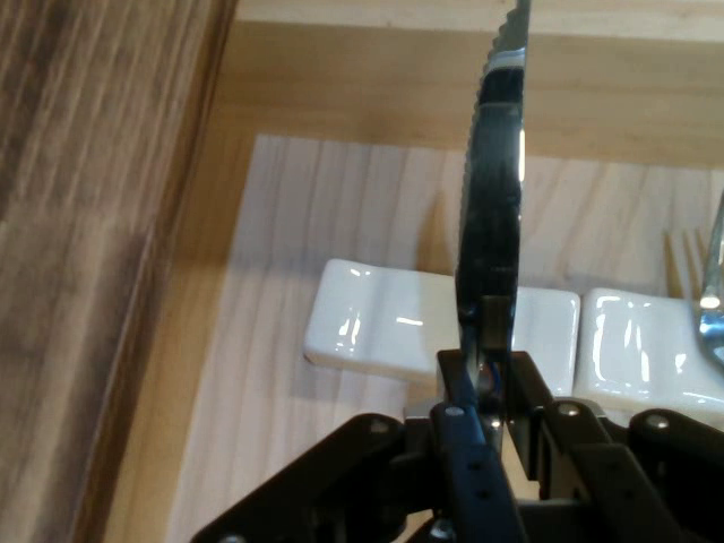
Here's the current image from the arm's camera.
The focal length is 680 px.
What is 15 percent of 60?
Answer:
9
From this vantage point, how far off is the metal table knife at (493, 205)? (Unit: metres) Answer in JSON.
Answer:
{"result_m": 0.158}
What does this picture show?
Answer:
A black gripper is holding a serrated metal knife upright over a shallow light-wood tray.
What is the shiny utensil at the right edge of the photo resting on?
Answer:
It is resting on a glossy white block.
